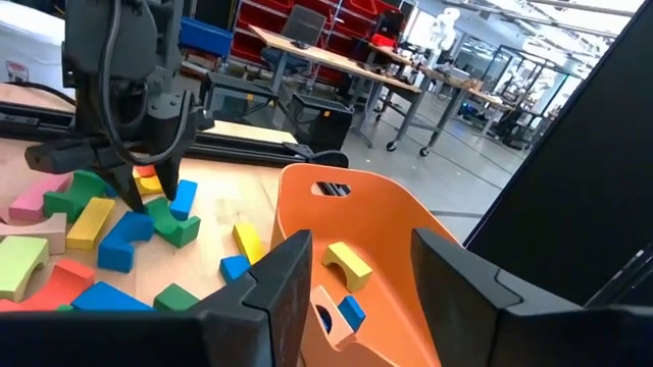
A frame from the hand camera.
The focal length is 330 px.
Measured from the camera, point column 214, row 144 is 0.588 m away.
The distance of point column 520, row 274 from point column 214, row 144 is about 1.245 m.
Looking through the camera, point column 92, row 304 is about 0.271 m away.
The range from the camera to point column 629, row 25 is 1.068 m.
